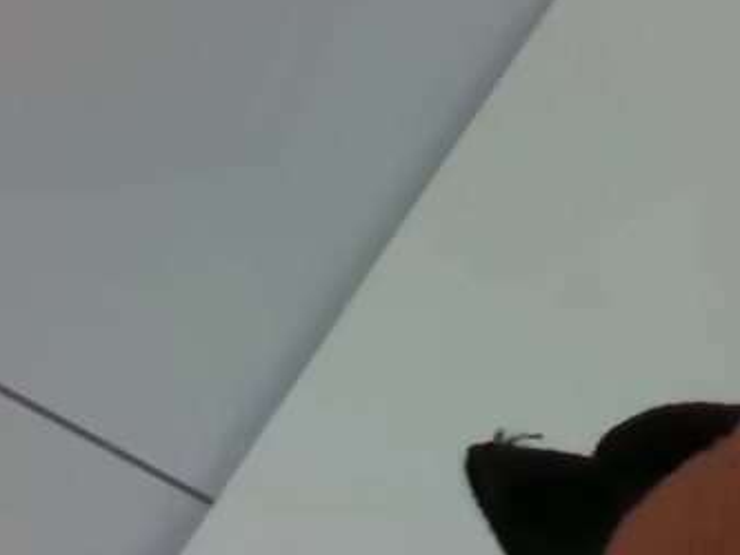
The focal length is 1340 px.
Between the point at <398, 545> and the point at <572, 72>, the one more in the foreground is the point at <398, 545>.
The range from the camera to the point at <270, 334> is 70.8 centimetres.
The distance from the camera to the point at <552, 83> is 67.6 centimetres.
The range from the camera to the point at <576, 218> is 59.2 centimetres.
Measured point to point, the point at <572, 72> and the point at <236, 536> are 28.4 centimetres apart.
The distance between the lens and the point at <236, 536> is 66.7 centimetres.
